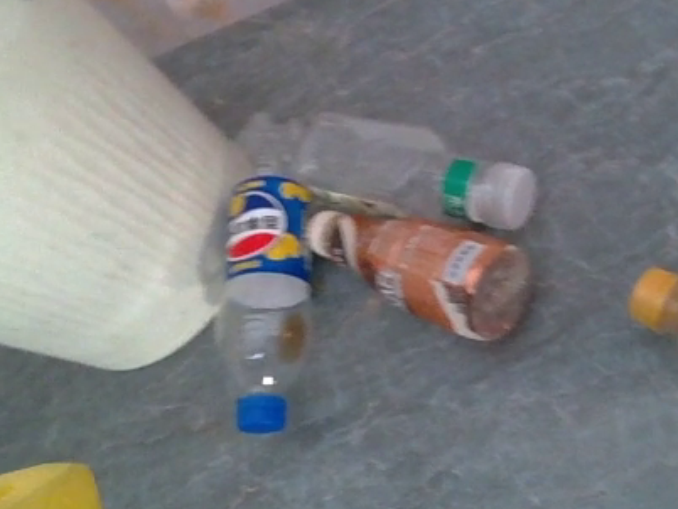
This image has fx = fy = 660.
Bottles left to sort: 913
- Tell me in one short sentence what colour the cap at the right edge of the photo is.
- The cap is orange.
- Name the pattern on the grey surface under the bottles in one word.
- Marbled
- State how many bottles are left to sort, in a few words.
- 913 bottles
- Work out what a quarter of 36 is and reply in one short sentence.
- A quarter of 36 is 9.
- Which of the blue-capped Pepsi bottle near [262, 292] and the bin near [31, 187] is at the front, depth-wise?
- The bin sits closer.
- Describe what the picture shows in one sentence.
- Several plastic bottles lie on a grey surface beside a pale ribbed container, with an orange cap at the right edge and a yellow object in the lower left corner.
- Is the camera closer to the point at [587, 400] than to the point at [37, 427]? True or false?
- True
